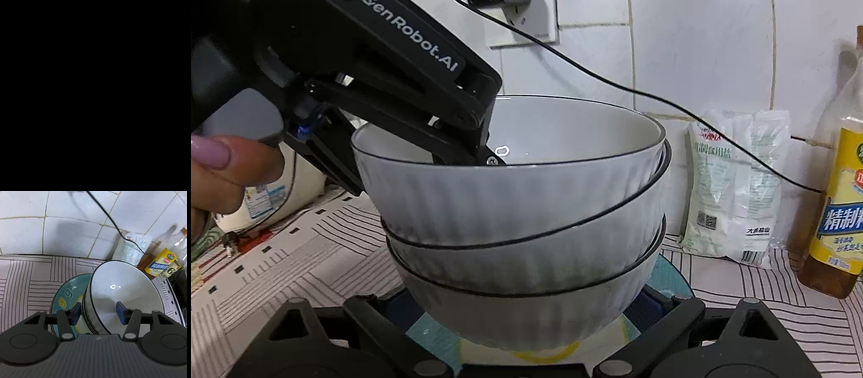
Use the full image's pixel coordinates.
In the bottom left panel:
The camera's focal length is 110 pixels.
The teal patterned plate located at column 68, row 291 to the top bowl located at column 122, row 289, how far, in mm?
120
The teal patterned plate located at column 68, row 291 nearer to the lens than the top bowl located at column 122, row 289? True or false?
false
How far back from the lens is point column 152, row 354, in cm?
4.1
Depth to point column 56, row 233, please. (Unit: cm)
24.5
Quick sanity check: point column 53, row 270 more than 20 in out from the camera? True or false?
false
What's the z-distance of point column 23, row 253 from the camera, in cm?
26.8
